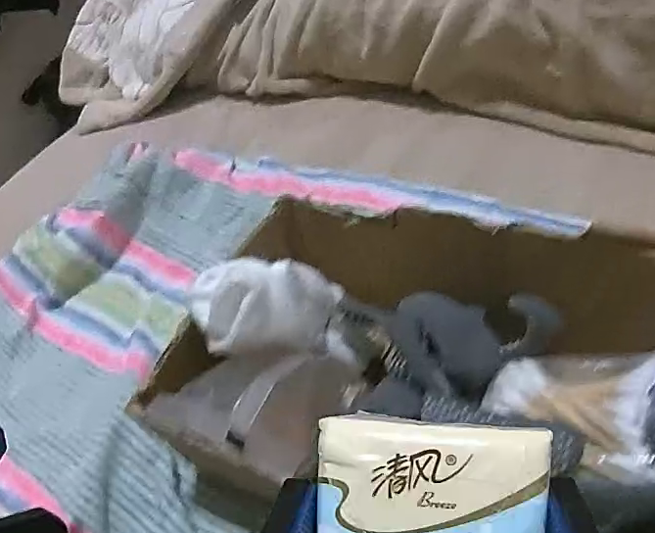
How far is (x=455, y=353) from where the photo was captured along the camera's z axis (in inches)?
8.80

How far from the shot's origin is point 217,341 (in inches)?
8.97

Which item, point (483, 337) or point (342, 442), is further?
point (483, 337)

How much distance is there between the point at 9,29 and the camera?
151.9cm

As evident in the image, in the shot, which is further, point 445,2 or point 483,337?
point 445,2

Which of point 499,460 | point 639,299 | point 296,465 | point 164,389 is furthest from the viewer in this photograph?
point 164,389

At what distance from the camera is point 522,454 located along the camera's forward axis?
0.105 meters

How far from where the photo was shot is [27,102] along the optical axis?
5.498 ft

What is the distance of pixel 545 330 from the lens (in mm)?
225

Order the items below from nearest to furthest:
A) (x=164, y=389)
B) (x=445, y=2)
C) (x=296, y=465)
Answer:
(x=296, y=465)
(x=164, y=389)
(x=445, y=2)

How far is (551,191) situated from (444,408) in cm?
24.1

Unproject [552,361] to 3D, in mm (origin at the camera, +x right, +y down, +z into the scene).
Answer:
(84, 35, 213)

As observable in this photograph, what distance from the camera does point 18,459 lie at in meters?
0.308

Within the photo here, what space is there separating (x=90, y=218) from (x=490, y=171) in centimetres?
29.1

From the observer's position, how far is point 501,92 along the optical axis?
456mm

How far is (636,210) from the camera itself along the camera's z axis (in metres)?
0.355

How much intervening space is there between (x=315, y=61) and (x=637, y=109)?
29.7cm

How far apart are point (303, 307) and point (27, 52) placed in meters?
1.803

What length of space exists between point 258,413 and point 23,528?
90 millimetres

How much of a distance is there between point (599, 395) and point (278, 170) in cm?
28.1

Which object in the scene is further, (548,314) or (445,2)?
(445,2)

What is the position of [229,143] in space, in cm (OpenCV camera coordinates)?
(-9.4, -11.6, 55.9)

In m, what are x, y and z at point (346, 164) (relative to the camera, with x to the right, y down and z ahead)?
(0.014, -0.081, 0.476)
